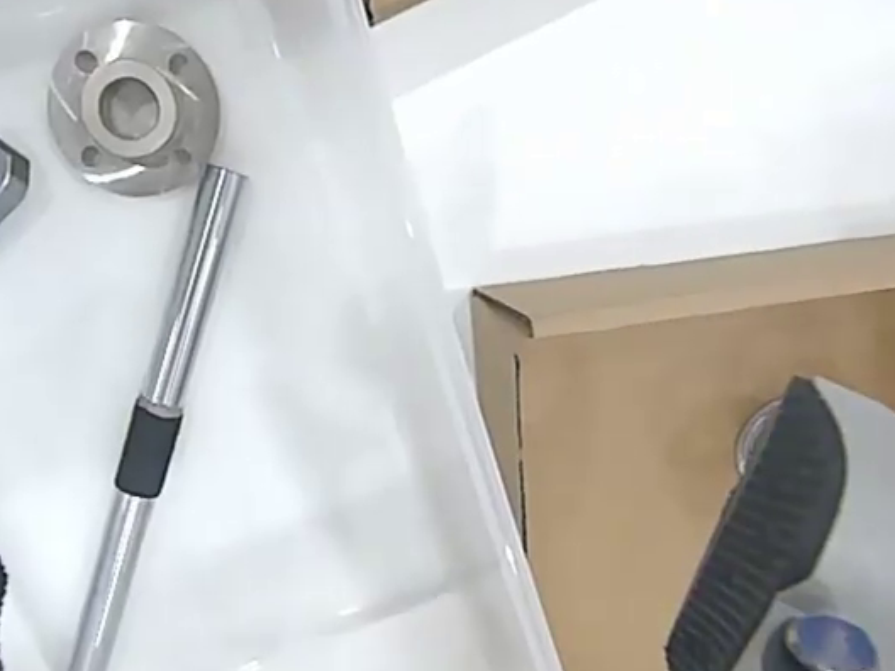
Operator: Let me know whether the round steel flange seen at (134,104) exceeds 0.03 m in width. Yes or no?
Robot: yes
